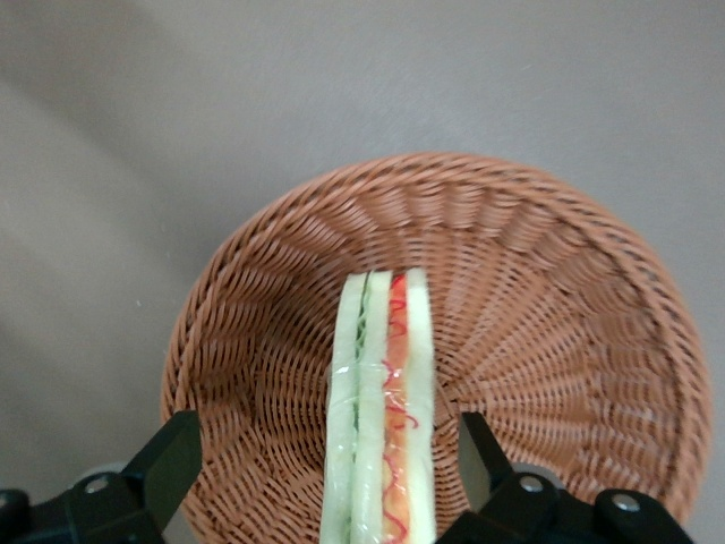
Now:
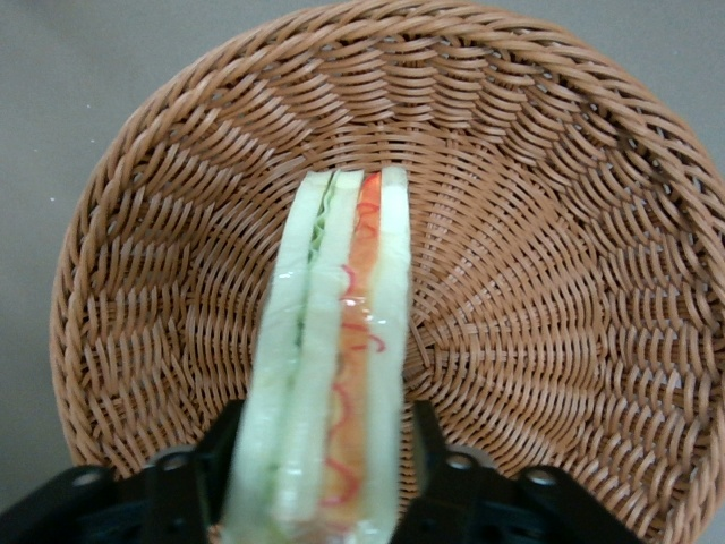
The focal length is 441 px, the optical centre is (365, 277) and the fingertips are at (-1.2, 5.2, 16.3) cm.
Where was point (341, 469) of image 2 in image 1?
[394, 520]
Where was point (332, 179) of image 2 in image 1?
[367, 281]
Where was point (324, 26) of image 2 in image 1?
[358, 179]
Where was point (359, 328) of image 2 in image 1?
[399, 410]
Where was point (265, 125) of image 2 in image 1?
[313, 242]
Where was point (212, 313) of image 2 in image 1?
[276, 386]
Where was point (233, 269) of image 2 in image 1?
[292, 350]
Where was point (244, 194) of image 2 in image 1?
[295, 291]
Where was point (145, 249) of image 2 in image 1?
[225, 345]
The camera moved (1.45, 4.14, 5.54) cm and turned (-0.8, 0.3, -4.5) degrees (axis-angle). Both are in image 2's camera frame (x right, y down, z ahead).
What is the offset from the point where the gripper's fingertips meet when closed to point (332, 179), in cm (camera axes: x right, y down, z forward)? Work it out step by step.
In image 1: (367, 281)
Lens distortion: small
Corrected for the turn = (367, 281) rotated by (0.8, -0.3, 4.5) degrees = (365, 275)
Disparity in y = 275 - 179 = 96 px
Pixels from centre = 275 - 277 = -2 px
Depth = (focal length · move down - pixels from centre · move ahead) / disparity = (441 · 4.14 - (-2) · 5.54) / 96 = (1825.74 - (-11.08)) / 96 = 1836.82 / 96 = 19.1 cm
Right of the camera = (x - centre x) · depth / focal length = (332 - 365) · 19.1 / 441 = -1.4 cm
Down from the camera = (y - centre y) · depth / focal length = (179 - 277) · 19.1 / 441 = -4.2 cm
From the fingertips = (right, down, depth) - fingertips = (-1.4, -4.2, 19.1) - (-1.2, 5.2, 16.3) = (-0.2, -9.4, 2.8) cm
Is that point where the fingertips would close? no
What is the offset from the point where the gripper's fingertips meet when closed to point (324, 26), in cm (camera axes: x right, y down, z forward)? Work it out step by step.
In image 1: (358, 179)
Lens distortion: small
Corrected for the turn = (358, 179) rotated by (0.8, -0.3, 4.5) degrees = (364, 172)
Disparity in y = 172 - 26 = 146 px
Pixels from centre = 172 - 277 = -105 px
Depth = (focal length · move down - pixels from centre · move ahead) / disparity = (441 · 4.14 - (-105) · 5.54) / 146 = (1825.74 - (-581.7)) / 146 = 2407.44 / 146 = 16.5 cm
Right of the camera = (x - centre x) · depth / focal length = (324 - 365) · 16.5 / 441 = -1.5 cm
Down from the camera = (y - centre y) · depth / focal length = (26 - 277) · 16.5 / 441 = -9.4 cm
From the fingertips = (right, down, depth) - fingertips = (-1.5, -9.4, 16.5) - (-1.2, 5.2, 16.3) = (-0.3, -14.6, 0.2) cm
Is that point where the fingertips would close? no
